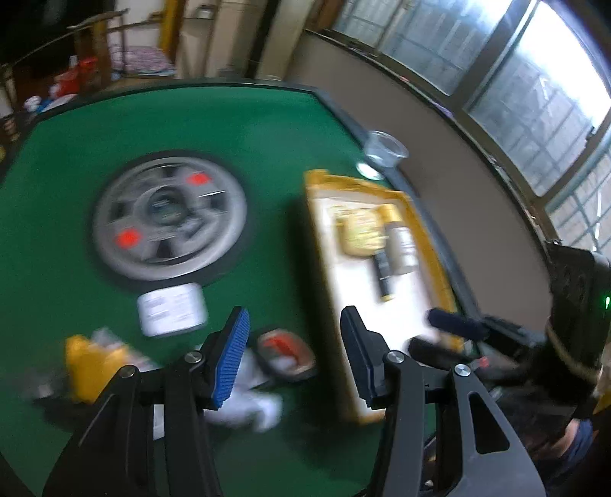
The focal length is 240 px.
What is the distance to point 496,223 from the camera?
683 millimetres

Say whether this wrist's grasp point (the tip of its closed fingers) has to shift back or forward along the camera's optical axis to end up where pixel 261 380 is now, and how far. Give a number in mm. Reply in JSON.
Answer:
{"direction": "forward", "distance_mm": 41}

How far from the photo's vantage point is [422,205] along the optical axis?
426mm

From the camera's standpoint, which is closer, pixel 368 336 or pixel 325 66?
pixel 368 336

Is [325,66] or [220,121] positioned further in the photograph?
[325,66]

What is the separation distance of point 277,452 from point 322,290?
6.91 inches

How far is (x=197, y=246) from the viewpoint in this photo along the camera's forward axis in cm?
24.3

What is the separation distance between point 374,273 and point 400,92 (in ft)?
3.536

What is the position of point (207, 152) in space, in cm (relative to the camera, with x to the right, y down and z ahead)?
(-13.2, -15.4, 31.8)

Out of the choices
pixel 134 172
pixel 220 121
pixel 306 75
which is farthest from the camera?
pixel 306 75

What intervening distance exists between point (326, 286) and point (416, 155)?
1.012 metres

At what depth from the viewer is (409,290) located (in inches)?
11.90

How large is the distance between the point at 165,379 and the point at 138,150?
359mm

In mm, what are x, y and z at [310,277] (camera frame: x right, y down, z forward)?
(18, 27, 270)

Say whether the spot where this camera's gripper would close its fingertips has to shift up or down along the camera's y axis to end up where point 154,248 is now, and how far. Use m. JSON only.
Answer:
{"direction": "up", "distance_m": 0.041}

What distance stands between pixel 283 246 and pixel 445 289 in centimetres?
23.4

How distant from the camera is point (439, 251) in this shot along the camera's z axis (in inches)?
14.42

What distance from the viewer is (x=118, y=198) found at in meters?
0.235

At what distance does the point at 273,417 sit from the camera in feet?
0.514

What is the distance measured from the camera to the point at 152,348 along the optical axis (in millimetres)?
179

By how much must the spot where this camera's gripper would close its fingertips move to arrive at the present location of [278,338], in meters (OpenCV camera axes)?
(-0.015, 0.041, 0.070)

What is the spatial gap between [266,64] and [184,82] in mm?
1269

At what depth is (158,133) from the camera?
0.310m

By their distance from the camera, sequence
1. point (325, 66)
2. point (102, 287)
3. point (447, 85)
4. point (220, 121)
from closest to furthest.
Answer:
point (102, 287)
point (220, 121)
point (447, 85)
point (325, 66)

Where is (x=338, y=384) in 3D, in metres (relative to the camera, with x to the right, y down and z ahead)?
(0.044, 0.133, 0.213)

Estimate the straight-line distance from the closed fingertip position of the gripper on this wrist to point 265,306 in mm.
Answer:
112

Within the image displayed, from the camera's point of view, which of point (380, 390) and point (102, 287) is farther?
point (102, 287)
